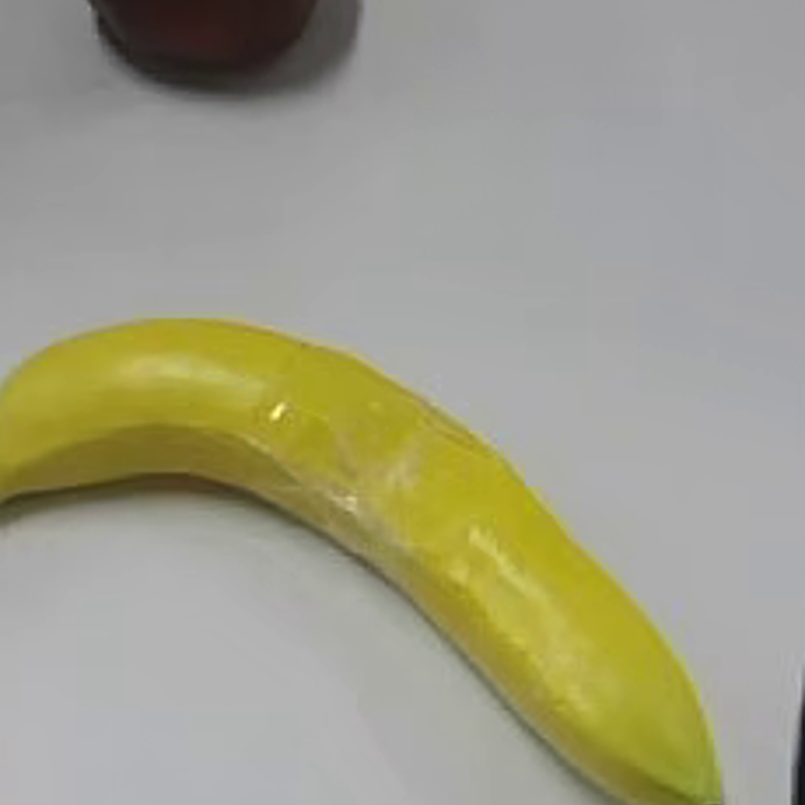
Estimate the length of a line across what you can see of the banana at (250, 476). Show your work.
Real span ≈ 15.3 cm
Endpoints: (15, 374), (673, 659)
Span in the image = √((673 - 15)² + (659 - 374)²) = 717 px
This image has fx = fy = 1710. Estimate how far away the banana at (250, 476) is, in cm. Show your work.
Depth = focal length · real span / span in the image = 1710 · 15.3 / 717 = 36.5 cm
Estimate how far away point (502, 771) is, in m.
0.350
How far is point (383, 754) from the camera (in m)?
0.351
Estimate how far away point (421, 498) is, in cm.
35.5
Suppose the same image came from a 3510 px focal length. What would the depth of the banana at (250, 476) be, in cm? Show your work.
Depth = focal length · real span / span in the image = 3510 · 15.3 / 717 = 74.9 cm
